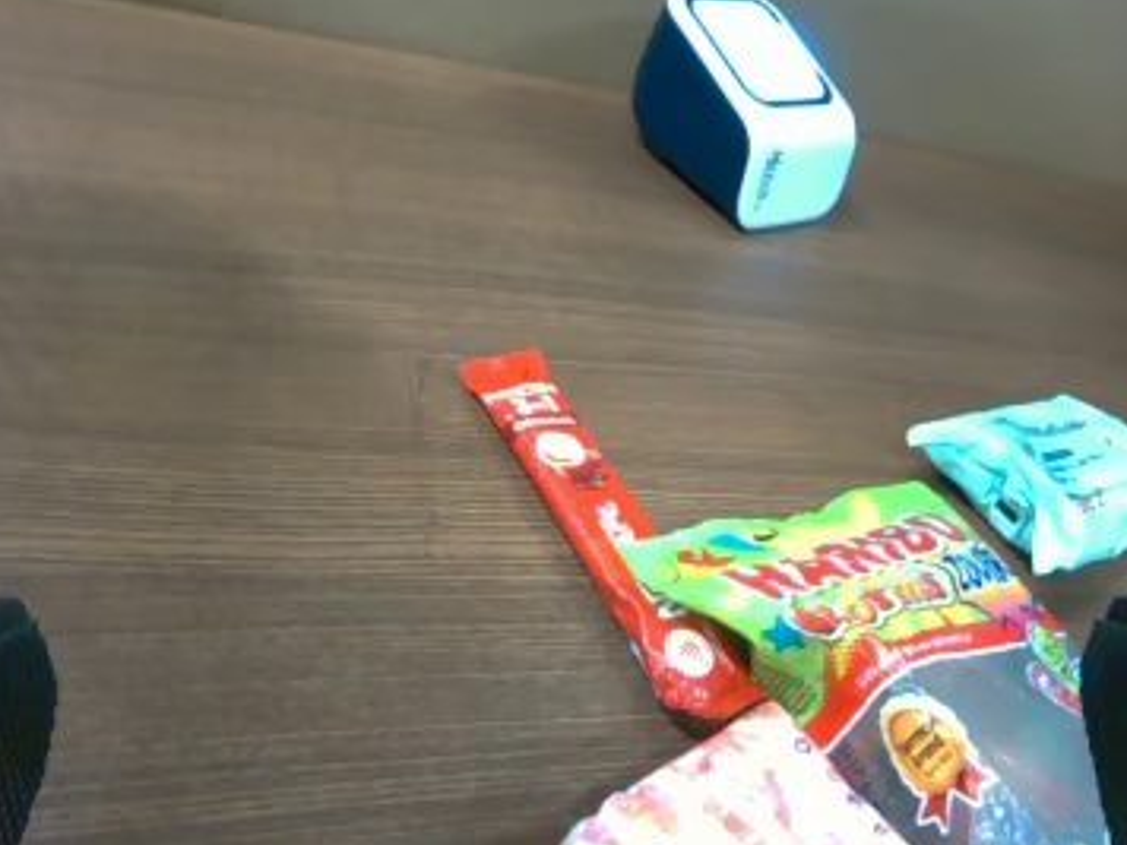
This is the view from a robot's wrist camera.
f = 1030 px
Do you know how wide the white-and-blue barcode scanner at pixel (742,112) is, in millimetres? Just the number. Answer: 137
